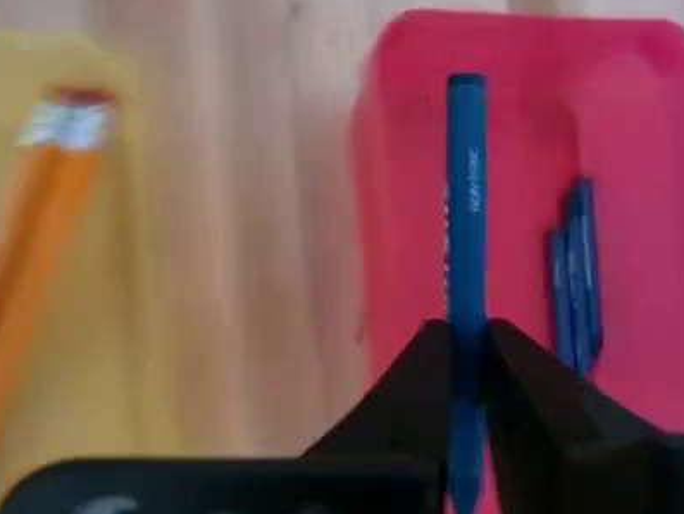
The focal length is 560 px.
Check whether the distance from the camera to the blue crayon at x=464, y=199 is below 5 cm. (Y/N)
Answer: N
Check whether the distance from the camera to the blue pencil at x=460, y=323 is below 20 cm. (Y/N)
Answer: Y
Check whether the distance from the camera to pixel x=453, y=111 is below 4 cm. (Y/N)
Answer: N
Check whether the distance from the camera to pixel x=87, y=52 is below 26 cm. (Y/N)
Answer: Y
